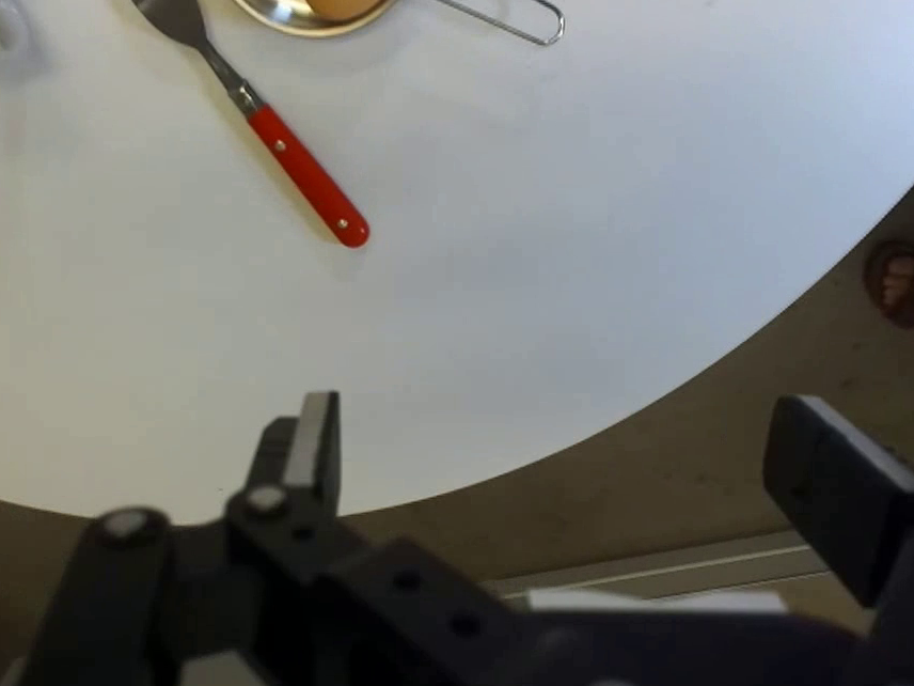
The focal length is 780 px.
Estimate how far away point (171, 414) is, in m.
0.481
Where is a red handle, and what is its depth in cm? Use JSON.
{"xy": [329, 201], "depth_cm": 40.5}
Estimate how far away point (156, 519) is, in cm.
10.6
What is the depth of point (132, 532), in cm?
10.2
